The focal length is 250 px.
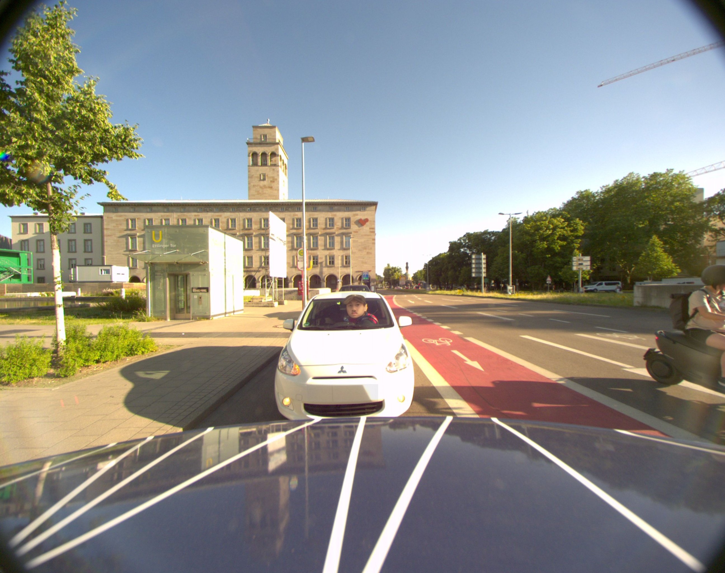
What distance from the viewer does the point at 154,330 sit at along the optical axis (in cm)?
944

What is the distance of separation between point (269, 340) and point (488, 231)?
260 feet

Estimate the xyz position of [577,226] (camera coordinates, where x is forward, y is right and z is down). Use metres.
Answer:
(50.21, 42.17, -12.30)

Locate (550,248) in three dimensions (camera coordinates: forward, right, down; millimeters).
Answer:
(54130, 39574, -8796)

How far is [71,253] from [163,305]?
246ft

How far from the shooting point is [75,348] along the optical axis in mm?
5672

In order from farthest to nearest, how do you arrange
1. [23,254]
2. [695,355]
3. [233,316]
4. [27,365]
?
[23,254] > [233,316] > [27,365] > [695,355]

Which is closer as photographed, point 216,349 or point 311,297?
point 216,349

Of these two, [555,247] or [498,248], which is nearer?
[555,247]

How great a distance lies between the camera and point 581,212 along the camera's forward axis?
6099 cm

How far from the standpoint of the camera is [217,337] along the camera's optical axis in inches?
321

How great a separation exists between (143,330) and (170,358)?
5.19 meters

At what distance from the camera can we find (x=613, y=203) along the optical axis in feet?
195

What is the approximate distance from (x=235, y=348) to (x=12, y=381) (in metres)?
3.46

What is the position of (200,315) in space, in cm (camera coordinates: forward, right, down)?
(1134, -725, 116)

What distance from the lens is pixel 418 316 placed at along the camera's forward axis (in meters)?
13.2

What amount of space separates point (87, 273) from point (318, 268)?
39744mm

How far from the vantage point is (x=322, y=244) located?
5582cm

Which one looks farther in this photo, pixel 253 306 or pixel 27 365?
pixel 253 306

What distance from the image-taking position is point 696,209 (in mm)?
56985

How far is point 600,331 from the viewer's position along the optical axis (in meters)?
8.38

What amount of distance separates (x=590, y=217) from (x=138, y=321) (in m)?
87.7

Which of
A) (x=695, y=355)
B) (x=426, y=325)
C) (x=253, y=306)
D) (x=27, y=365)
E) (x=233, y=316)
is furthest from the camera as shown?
(x=253, y=306)
